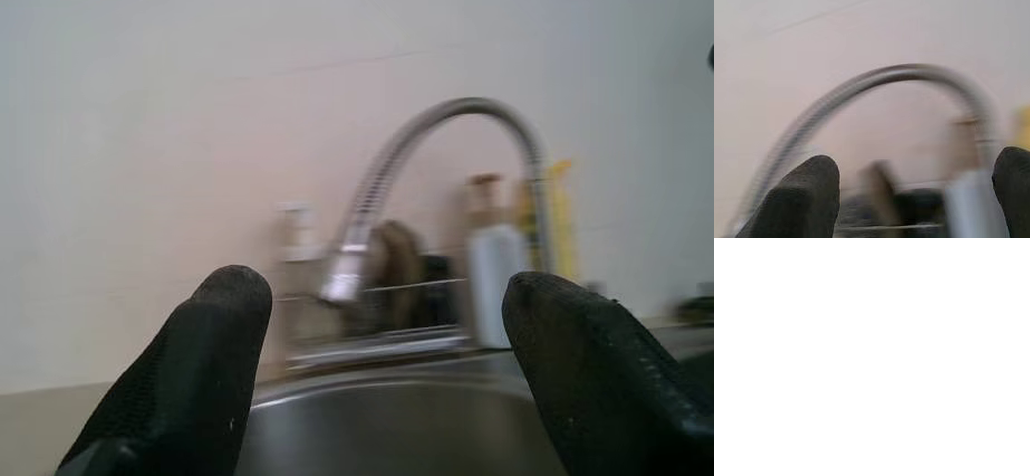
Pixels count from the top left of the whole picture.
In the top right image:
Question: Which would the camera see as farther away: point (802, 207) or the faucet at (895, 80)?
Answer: The faucet at (895, 80)

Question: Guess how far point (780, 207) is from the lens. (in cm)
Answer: 6.9 cm

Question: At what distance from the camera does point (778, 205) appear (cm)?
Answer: 7.0 cm

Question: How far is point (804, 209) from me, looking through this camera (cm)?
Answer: 6.9 cm

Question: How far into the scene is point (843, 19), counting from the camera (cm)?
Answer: 54.3 cm

